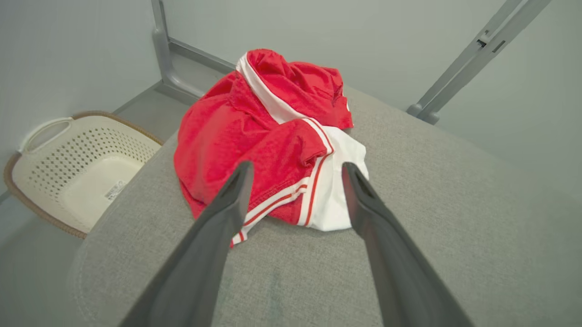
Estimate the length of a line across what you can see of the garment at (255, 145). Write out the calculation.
Real size ≈ 20.2 cm
Opposite edges: (173, 158), (344, 132)
Size in the image = √((344 − 173)² + (158 − 132)²) = 173 px
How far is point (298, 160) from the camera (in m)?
0.220
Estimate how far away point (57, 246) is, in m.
0.501
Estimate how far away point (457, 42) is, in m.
0.576
